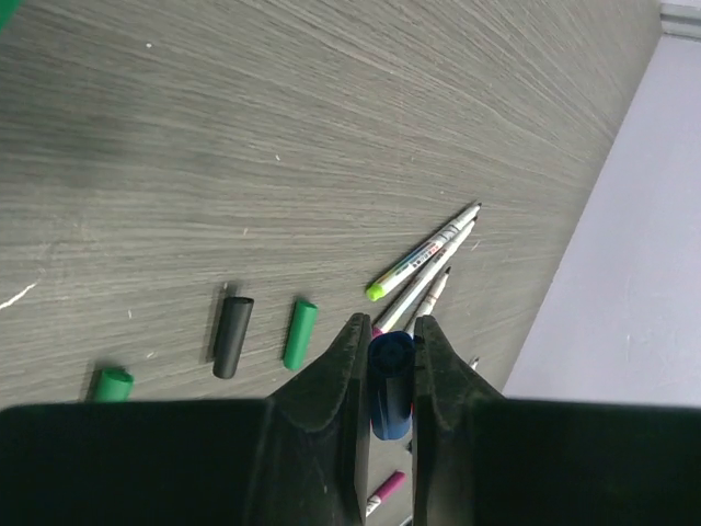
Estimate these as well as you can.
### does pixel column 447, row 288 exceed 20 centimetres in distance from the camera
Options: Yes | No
Yes

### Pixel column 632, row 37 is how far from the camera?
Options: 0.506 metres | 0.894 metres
0.506 metres

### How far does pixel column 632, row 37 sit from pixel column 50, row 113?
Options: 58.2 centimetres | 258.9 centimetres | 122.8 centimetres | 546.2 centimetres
58.2 centimetres

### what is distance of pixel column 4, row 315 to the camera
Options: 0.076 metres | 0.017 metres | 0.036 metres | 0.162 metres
0.162 metres

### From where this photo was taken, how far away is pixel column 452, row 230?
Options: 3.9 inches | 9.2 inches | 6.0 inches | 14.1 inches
14.1 inches

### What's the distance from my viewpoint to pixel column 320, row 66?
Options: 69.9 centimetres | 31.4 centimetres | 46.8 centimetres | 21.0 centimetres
21.0 centimetres

